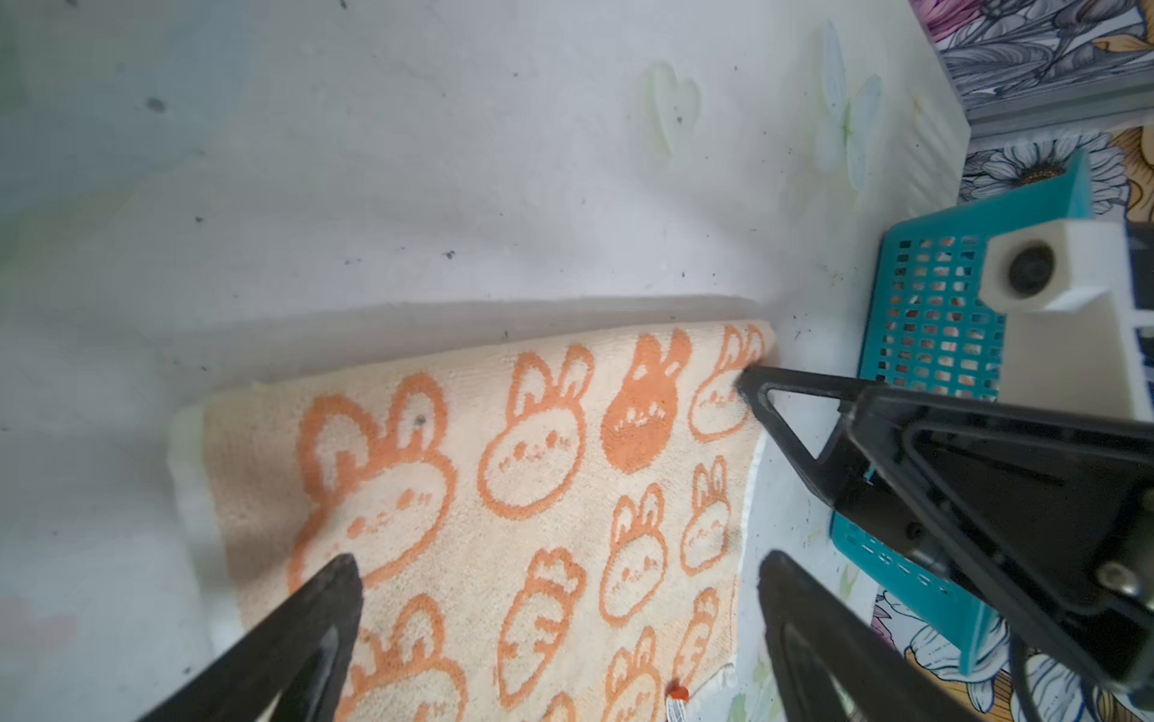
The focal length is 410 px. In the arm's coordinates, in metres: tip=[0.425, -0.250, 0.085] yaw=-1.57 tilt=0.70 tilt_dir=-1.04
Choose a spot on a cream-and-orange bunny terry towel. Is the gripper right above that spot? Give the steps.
Cream-and-orange bunny terry towel: at (526, 482)
Spot straight below the gripper: (455, 481)
Gap right in the picture ≈ 0.030 m
Gap up in the picture ≈ -0.009 m
Picture right, in the arm's axes = (cos(yaw), sin(yaw)) = (cos(-1.57), sin(-1.57)) = (0.001, -1.000)
Picture up, in the arm's axes = (-sin(yaw), cos(yaw)) = (1.000, 0.001)
Move = gap right · picture right + gap up · picture up = 0.030 · (0.001, -1.000) + (-0.009) · (1.000, 0.001) = (-0.009, -0.030) m
Goal = tip + move = (0.425, -0.250) + (-0.009, -0.030) = (0.416, -0.280) m
Length of the move = √((-0.009)² + (-0.030)²) = 0.031 m
Lined up (within 0.02 m)? 0.031 ≥ 0.02, so no
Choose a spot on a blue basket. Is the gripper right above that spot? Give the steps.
Blue basket: at (931, 347)
Spot straight below the gripper: (455, 481)
Gap right in the picture ≈ 0.371 m
Gap up in the picture ≈ 0.021 m
Picture right, in the arm's axes = (cos(yaw), sin(yaw)) = (cos(-1.57), sin(-1.57)) = (0.001, -1.000)
Picture up, in the arm's axes = (-sin(yaw), cos(yaw)) = (1.000, 0.001)
Move = gap right · picture right + gap up · picture up = 0.371 · (0.001, -1.000) + 0.021 · (1.000, 0.001) = (0.021, -0.371) m
Goal = tip + move = (0.425, -0.250) + (0.021, -0.371) = (0.446, -0.621) m
Length of the move = √(0.021² + (-0.371)²) = 0.372 m
Lined up (within 0.02 m)? 0.372 ≥ 0.02, so no
